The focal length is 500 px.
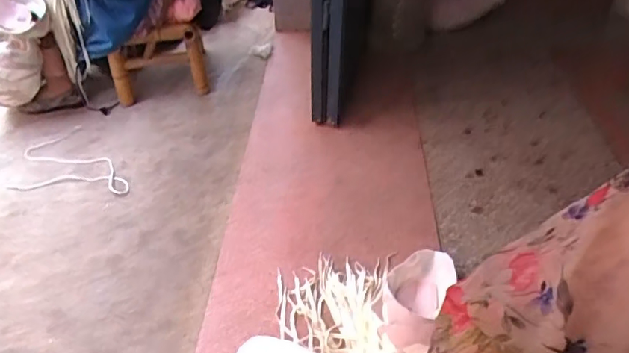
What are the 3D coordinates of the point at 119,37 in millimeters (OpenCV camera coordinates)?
(-633, -450, 1624)

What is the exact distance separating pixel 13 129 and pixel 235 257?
3.314 ft

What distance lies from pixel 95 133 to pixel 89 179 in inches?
8.31

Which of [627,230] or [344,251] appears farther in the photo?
[344,251]

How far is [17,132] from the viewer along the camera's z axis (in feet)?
5.33

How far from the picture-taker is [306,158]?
4.754 feet

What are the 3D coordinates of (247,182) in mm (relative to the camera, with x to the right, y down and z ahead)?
(-184, 16, 1383)

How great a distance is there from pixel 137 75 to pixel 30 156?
43.7 cm

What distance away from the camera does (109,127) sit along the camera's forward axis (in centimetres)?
166.7

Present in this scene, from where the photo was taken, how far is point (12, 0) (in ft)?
4.76

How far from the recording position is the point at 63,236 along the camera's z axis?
126.8 cm

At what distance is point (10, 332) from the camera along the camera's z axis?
41.39 inches

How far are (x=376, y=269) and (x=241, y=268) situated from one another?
302 mm

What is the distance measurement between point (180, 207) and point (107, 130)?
1.729 ft

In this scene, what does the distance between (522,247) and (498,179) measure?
114.4 cm

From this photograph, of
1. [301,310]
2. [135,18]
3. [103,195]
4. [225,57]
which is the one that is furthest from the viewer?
[225,57]

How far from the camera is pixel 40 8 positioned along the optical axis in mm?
1499

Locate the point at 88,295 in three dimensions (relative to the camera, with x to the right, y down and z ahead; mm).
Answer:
(-504, 265, 1116)

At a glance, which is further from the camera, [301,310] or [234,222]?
[234,222]

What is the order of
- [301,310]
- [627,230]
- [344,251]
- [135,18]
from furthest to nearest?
[135,18], [344,251], [301,310], [627,230]

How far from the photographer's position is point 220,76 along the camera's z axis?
77.18 inches

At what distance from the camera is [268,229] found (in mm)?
1228

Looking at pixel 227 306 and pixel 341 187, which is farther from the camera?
pixel 341 187
